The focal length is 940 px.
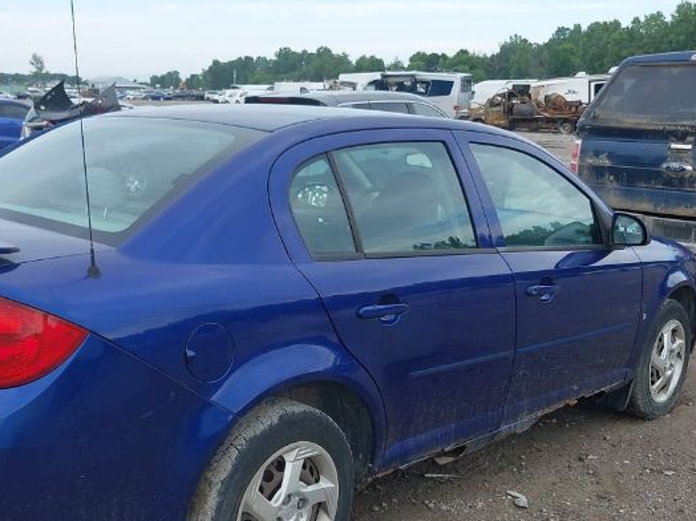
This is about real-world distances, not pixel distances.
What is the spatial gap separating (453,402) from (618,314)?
1320mm

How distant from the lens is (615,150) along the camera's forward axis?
8.19 metres

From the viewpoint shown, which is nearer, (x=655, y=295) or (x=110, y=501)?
(x=110, y=501)

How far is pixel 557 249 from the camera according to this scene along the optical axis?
4.24 metres

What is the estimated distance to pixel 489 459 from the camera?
15.2 ft

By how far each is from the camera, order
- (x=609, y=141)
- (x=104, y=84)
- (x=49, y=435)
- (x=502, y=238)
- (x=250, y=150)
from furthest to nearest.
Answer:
(x=609, y=141) > (x=104, y=84) > (x=502, y=238) > (x=250, y=150) > (x=49, y=435)

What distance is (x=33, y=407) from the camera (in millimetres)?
2405

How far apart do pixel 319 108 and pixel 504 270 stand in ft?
3.31

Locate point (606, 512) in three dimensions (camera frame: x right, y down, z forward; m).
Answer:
(1.12, 1.10, 4.11)

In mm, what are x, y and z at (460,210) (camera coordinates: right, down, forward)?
(450, -198, 3834)

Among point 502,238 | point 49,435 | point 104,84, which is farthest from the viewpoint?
point 104,84

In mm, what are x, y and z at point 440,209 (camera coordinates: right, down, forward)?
(364, -200, 3768)

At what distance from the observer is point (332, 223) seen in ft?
10.9

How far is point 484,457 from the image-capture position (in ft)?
15.2

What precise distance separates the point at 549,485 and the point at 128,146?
245cm

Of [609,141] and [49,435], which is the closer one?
[49,435]

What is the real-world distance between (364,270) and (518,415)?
1.27 metres

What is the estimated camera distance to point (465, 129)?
4052 millimetres

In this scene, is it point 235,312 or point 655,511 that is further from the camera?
point 655,511

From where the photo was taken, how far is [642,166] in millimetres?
7998

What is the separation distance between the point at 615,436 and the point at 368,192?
2362 mm

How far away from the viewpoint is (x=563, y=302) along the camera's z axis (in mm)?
4174

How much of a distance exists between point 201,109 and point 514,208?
140cm
